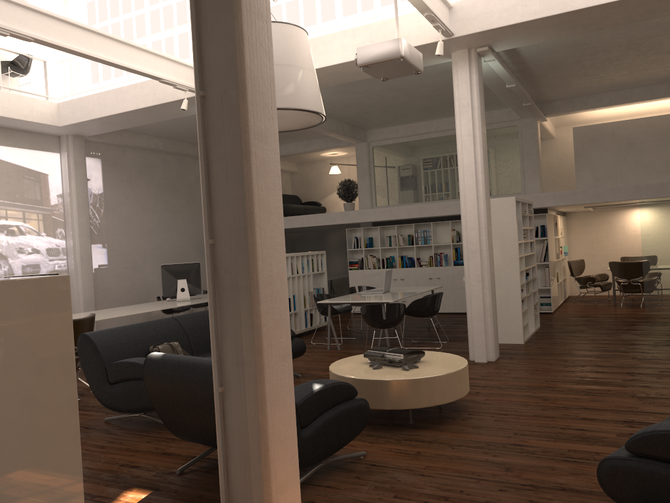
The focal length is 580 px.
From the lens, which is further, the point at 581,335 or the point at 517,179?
the point at 517,179

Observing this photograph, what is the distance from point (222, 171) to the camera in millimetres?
3686

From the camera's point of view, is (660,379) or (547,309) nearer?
(660,379)

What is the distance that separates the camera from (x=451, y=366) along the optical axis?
6485 mm

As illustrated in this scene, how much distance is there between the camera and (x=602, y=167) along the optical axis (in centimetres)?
1470

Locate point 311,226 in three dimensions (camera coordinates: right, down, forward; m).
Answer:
(-0.71, -0.73, 17.30)

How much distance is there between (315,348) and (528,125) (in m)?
8.23

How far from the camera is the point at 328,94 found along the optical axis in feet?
41.8

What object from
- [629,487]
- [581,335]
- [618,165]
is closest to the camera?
[629,487]

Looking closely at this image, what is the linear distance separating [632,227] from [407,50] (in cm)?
1378

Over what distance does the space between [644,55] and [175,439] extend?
10886 mm

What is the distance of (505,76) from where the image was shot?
10663 mm

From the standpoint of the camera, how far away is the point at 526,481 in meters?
4.68

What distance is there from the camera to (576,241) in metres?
18.2

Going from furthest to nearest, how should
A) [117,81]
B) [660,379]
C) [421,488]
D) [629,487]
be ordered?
1. [117,81]
2. [660,379]
3. [421,488]
4. [629,487]

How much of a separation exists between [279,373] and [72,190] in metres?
11.7

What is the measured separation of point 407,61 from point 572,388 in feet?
14.9

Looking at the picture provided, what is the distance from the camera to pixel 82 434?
670cm

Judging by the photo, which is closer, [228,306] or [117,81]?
[228,306]

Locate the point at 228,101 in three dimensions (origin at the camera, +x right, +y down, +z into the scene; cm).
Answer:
(-67, -94, 364)

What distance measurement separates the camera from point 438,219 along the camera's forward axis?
16157 mm

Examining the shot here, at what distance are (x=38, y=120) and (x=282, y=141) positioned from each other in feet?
24.1

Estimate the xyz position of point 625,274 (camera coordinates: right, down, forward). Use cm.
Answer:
(729, 57, 1458)
